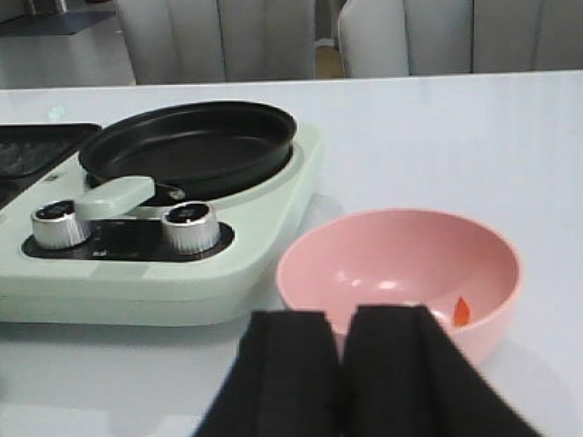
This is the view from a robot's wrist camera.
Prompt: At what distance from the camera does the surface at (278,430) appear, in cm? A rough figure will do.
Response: The surface at (278,430) sits about 8 centimeters away.

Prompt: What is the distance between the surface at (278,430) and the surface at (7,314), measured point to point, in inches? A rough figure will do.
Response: Roughly 15 inches.

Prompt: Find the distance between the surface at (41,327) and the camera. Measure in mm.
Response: Around 464 millimeters.

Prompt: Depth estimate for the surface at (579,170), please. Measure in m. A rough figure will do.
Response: Depth: 0.59 meters.

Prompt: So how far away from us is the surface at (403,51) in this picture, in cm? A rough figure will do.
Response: The surface at (403,51) sits about 129 centimeters away.

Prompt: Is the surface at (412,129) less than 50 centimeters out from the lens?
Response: No.

